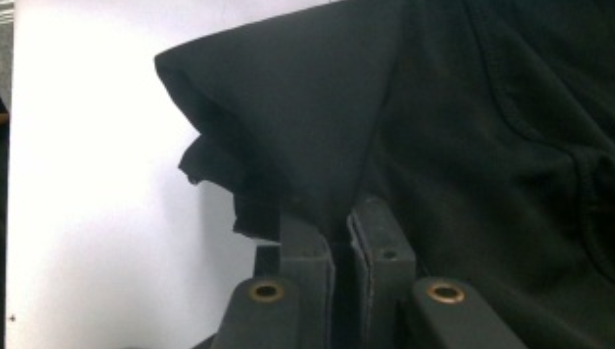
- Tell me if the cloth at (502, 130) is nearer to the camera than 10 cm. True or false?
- false
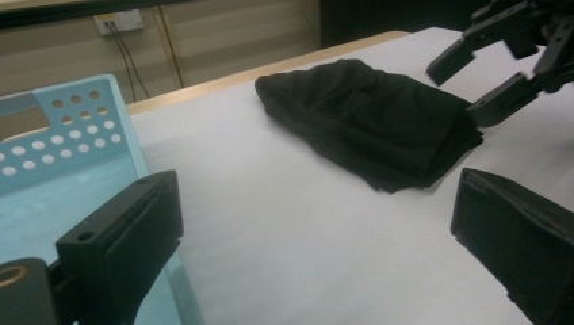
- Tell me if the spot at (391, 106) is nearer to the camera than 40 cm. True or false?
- true
